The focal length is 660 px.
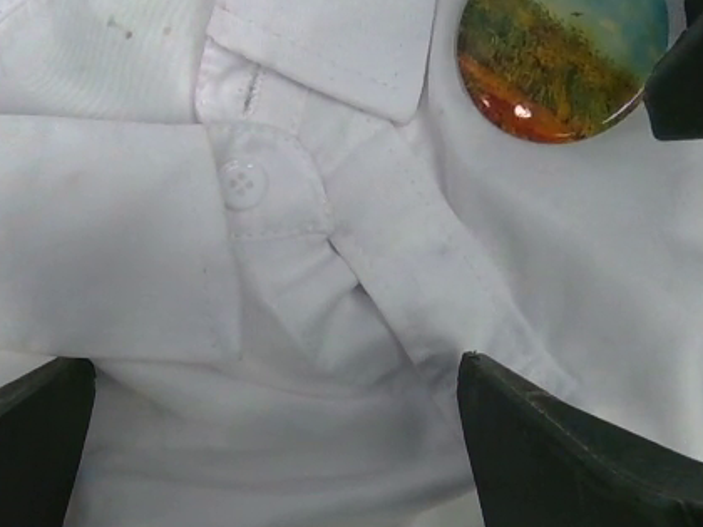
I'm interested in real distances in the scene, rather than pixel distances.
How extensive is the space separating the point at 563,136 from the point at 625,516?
93mm

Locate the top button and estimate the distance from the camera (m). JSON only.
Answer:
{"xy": [243, 183], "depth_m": 0.150}

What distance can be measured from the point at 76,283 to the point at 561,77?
111 mm

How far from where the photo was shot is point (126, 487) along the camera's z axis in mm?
139

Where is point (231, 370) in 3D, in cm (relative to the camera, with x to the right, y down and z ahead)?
(-2.6, 2.3, 14.1)

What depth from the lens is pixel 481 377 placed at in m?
0.135

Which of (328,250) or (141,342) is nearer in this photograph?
(141,342)

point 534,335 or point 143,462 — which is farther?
point 534,335

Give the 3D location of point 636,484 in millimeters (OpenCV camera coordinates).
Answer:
(33, 26, 77)

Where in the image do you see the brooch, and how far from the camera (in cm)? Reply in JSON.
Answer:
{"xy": [563, 34], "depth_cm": 14.5}

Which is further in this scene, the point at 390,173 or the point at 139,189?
the point at 390,173

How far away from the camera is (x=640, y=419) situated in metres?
0.167

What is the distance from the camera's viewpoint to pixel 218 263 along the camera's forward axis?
0.135 metres

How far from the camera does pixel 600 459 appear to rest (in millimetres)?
88

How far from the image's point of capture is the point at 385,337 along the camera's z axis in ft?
0.506

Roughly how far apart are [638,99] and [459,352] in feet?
0.223

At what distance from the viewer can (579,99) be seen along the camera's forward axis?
14.7 centimetres

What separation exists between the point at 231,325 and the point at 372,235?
41 millimetres

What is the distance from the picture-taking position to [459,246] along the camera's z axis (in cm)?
15.9
